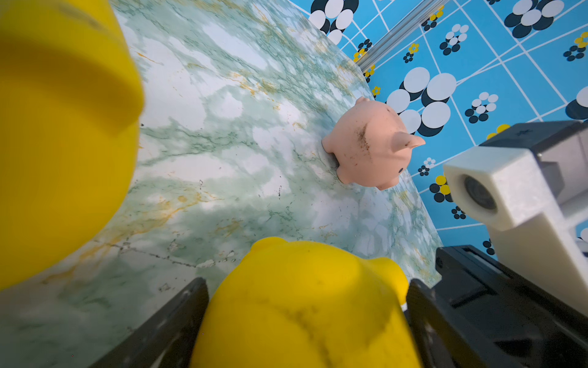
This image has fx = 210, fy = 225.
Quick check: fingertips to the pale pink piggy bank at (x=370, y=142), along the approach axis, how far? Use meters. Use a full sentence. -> Projected onto the approach axis, the distance from the fingertips to the pale pink piggy bank at (x=370, y=142) comes to 0.187 m.
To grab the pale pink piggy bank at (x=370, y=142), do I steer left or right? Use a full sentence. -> With respect to the fingers, the pale pink piggy bank at (x=370, y=142) is located on the right.
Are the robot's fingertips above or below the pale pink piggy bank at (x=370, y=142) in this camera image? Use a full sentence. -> The robot's fingertips appear below the pale pink piggy bank at (x=370, y=142) in the camera image.
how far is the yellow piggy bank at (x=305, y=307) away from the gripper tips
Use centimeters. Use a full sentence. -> The yellow piggy bank at (x=305, y=307) lies roughly 2.3 cm from the fingertips.
